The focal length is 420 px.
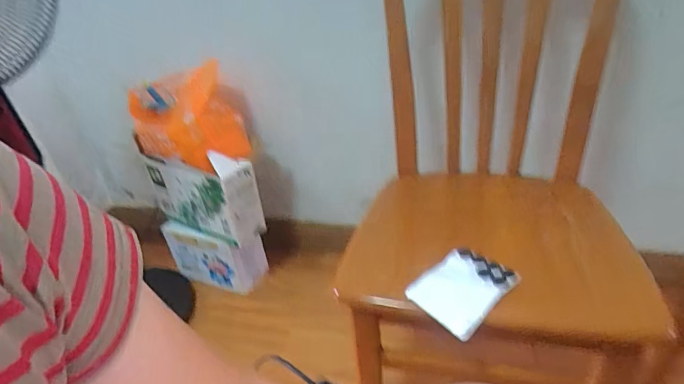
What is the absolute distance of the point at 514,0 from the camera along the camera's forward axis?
0.914m

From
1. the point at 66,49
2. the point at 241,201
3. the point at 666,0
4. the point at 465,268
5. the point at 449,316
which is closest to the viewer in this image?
the point at 449,316

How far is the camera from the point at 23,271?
181mm

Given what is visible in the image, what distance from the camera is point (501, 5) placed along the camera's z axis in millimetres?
956

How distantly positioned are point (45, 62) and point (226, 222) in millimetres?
779

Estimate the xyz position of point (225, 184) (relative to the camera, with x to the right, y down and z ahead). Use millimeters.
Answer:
(-302, -19, 1085)

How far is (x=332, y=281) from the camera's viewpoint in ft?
3.746

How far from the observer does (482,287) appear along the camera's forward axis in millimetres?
600

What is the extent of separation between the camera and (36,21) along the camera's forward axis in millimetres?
783

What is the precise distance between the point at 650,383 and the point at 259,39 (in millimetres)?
1039

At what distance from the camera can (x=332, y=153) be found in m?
1.232

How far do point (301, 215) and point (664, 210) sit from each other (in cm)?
104.2

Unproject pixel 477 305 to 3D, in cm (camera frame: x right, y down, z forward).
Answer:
(18.5, 15.6, 57.5)

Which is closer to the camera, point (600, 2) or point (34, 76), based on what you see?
point (600, 2)

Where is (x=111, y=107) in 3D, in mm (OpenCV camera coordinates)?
(-731, -267, 1329)

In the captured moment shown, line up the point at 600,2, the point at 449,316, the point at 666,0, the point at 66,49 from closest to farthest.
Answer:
the point at 449,316, the point at 600,2, the point at 666,0, the point at 66,49

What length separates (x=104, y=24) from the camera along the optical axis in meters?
1.223

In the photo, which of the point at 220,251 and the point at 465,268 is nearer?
the point at 465,268

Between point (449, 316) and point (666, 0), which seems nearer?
point (449, 316)

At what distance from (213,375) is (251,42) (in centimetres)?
70.3

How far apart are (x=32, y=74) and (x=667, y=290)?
1943mm

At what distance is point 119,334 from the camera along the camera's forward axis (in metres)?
0.230

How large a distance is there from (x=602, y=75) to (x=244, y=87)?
2.532ft
